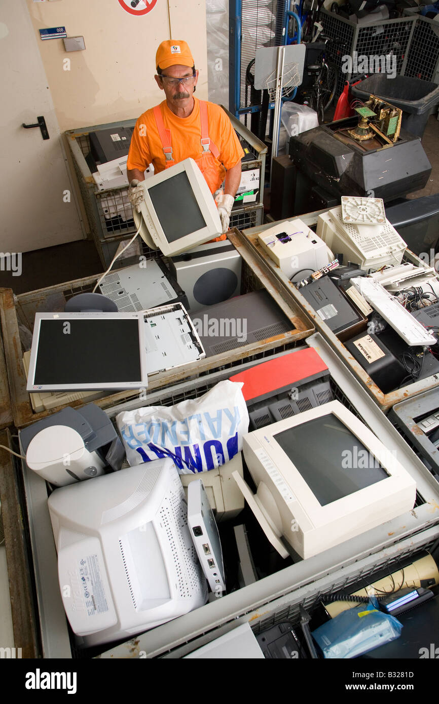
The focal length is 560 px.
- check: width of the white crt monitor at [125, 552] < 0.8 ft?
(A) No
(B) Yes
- (A)
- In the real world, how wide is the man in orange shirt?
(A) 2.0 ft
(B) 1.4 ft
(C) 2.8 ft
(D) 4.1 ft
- (B)
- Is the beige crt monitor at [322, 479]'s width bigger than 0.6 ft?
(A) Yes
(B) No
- (A)
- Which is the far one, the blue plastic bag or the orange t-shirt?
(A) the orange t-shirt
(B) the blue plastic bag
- (A)
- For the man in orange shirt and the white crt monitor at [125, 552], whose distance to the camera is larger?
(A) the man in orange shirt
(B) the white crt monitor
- (A)
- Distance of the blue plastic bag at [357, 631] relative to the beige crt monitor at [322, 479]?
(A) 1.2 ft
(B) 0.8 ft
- (A)
